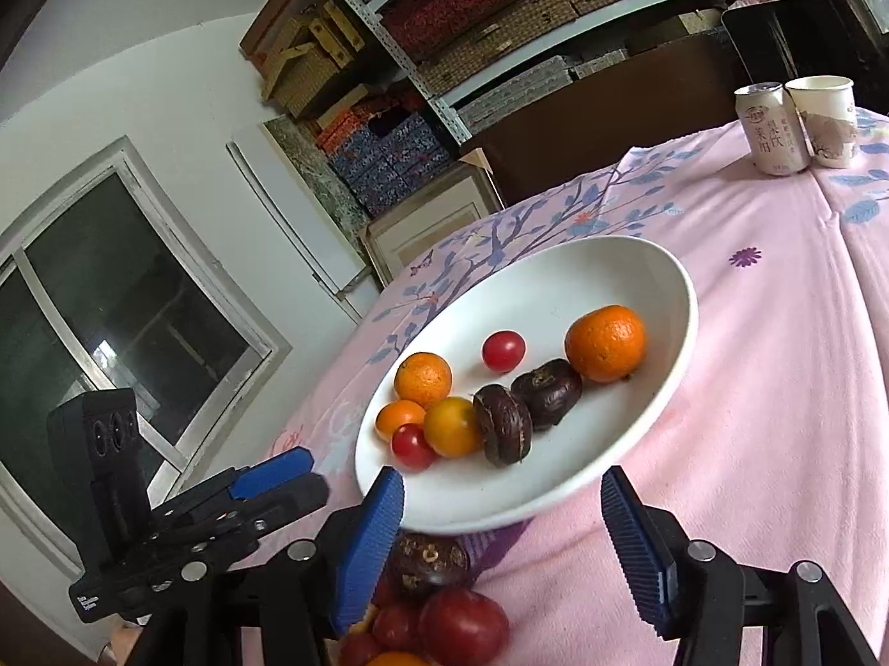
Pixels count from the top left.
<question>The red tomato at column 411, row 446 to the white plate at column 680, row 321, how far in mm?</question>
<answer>175 millimeters</answer>
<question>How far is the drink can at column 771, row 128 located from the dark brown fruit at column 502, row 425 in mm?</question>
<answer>362 millimeters</answer>
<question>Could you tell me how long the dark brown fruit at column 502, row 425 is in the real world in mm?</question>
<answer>43 millimeters</answer>
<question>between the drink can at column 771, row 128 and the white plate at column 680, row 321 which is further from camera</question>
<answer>the drink can</answer>
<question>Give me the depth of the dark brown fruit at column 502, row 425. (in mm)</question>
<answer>192 millimeters</answer>
